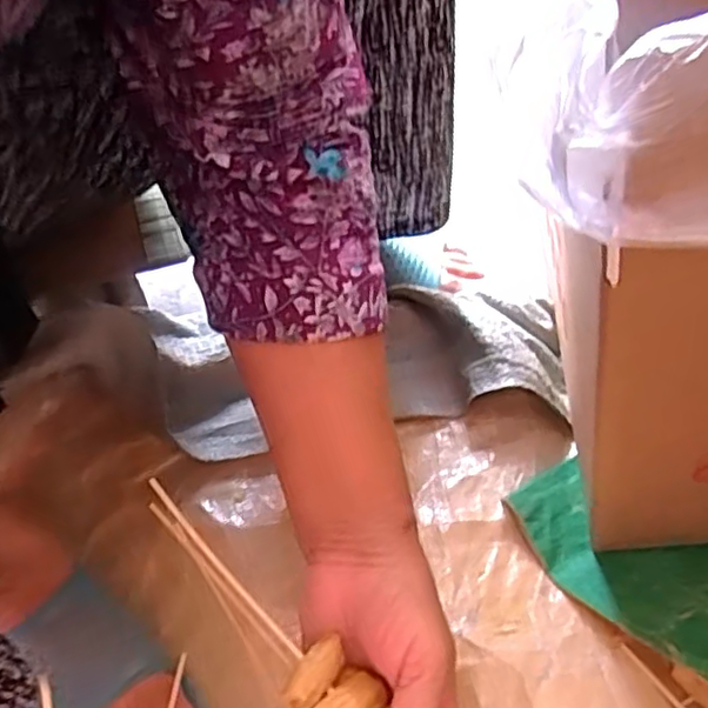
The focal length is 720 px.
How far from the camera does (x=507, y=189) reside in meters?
0.630

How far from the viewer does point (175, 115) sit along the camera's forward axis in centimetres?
31.7

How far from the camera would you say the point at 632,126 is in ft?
0.747

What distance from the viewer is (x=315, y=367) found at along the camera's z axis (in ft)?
1.114

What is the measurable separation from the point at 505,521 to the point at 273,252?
0.236 metres

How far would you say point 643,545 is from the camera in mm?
436

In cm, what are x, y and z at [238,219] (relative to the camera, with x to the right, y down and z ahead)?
(-5.1, -5.8, 34.1)

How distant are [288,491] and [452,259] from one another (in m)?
0.322

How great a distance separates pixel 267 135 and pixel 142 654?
295mm

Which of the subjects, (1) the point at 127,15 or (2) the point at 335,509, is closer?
(1) the point at 127,15

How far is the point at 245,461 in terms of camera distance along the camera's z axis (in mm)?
499

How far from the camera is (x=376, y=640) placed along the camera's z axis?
0.317 m

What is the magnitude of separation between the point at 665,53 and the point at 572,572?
320 millimetres

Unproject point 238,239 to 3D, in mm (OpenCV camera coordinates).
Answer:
(-51, -49, 342)

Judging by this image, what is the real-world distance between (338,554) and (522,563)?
0.157 meters

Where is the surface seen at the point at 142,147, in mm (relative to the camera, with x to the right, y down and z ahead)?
(-116, -112, 432)

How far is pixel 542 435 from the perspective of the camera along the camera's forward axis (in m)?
0.507

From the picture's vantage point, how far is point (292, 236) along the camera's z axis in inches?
13.12

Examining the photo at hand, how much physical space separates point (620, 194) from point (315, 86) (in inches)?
5.35
